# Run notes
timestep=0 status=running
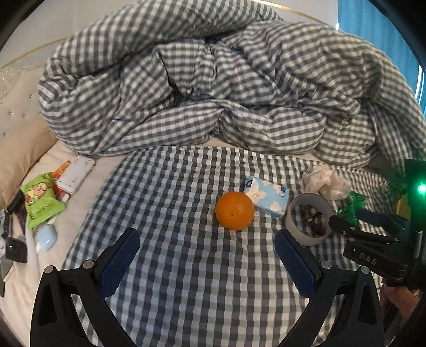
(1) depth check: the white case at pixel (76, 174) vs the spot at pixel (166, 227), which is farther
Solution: I think the white case at pixel (76, 174).
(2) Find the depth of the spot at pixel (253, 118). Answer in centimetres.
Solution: That's 31.7 cm.
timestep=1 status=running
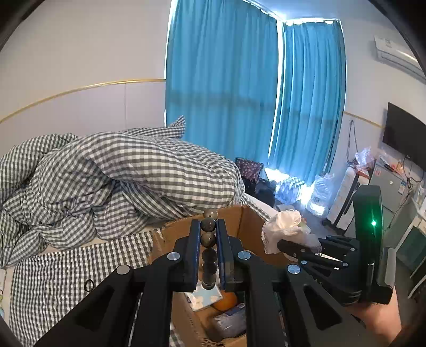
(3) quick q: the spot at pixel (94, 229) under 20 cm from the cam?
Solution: no
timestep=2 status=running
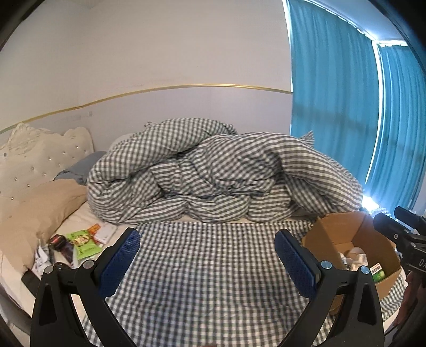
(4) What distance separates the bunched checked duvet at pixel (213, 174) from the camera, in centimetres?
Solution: Around 57.3 cm.
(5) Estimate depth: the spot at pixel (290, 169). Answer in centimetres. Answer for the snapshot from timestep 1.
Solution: It's roughly 216.4 cm from the lens.
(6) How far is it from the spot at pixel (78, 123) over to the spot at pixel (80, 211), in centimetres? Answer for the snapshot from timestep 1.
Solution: The distance is about 94.0 cm.
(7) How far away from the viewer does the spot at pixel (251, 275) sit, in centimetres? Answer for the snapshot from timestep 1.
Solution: Its depth is about 6.4 cm.
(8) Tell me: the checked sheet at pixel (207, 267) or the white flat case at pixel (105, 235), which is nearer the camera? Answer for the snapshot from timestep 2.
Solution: Going with the checked sheet.
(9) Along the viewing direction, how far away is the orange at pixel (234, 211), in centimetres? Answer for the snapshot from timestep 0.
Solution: It's 21.4 cm away.
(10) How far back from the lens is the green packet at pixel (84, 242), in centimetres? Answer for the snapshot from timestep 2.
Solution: Roughly 45.2 cm from the viewpoint.
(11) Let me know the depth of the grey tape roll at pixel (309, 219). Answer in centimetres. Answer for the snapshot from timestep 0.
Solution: It's roughly 23.8 cm from the lens.
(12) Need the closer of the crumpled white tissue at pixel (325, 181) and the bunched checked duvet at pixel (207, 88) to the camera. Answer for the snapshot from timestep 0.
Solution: the crumpled white tissue
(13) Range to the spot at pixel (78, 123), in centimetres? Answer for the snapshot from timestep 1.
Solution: 90.5 cm, roughly.
